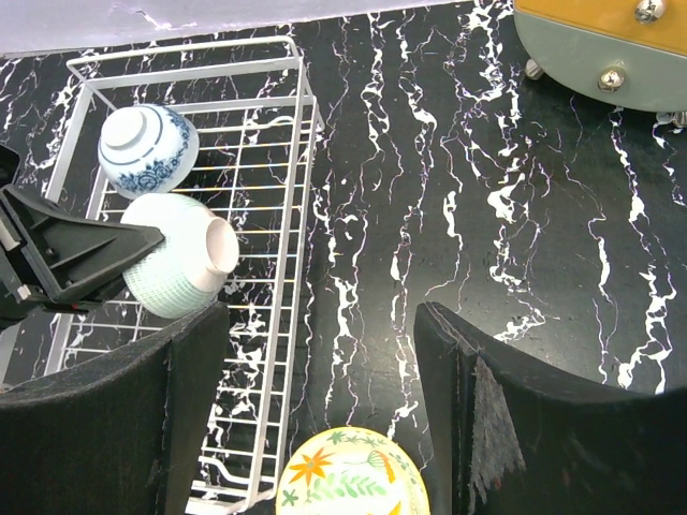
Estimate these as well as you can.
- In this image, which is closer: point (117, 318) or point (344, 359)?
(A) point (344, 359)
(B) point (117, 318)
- A
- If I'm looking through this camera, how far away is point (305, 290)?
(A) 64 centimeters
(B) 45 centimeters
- B
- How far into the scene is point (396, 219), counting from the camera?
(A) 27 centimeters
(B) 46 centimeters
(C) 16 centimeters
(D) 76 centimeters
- B
